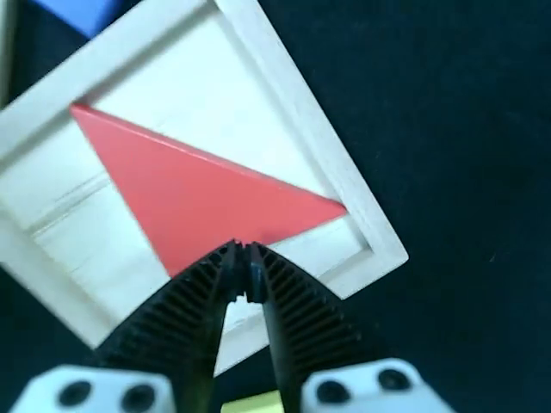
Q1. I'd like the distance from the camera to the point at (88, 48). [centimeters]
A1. 12.3 cm from the camera.

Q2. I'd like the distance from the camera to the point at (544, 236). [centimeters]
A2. 16.6 cm from the camera.

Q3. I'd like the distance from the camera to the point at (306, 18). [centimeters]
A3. 12.9 cm from the camera.

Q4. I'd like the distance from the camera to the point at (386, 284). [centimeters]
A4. 16.6 cm from the camera.

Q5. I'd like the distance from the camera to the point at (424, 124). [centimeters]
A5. 14.4 cm from the camera.

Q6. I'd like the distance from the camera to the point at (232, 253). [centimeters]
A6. 12.3 cm from the camera.

